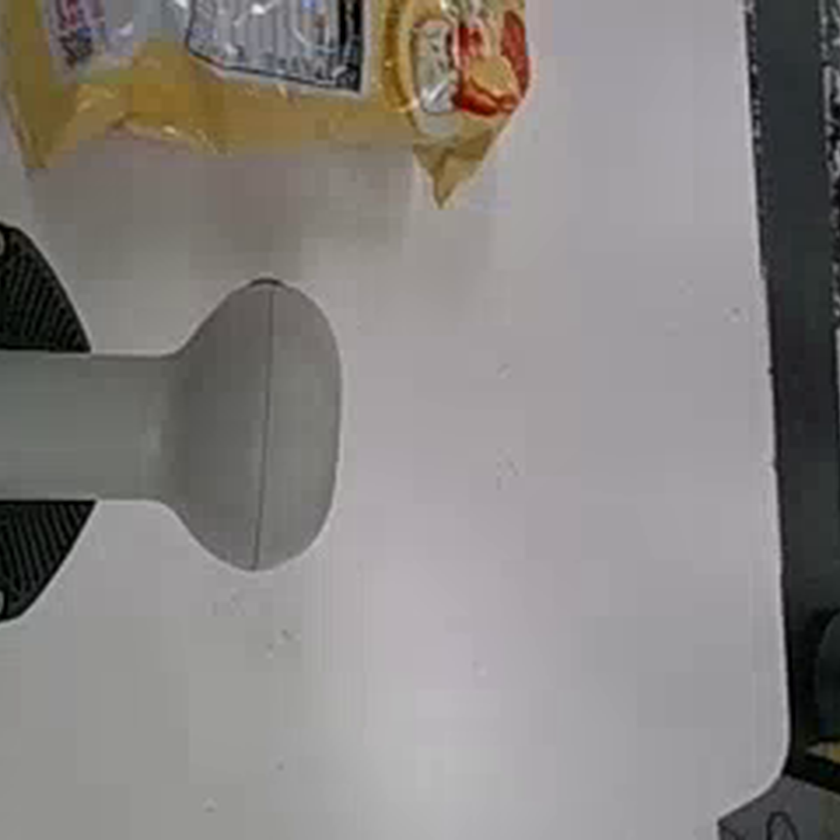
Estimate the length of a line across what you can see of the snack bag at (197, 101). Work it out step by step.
Physical size ≈ 18.4 cm
Endpoints: (8, 101), (519, 101)
Apparent size = 519 - 8 = 511 px
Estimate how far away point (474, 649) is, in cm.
37.9
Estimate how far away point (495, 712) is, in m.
0.385
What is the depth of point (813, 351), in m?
1.975
